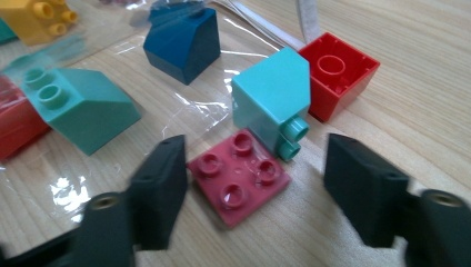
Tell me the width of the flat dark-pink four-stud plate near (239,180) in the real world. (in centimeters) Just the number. 3.1
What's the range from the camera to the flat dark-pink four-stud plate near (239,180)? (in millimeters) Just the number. 96
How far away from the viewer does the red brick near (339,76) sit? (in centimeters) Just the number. 10.9
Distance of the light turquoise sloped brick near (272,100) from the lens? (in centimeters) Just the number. 9.0
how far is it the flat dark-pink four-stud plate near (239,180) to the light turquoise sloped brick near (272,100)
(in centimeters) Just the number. 3.4
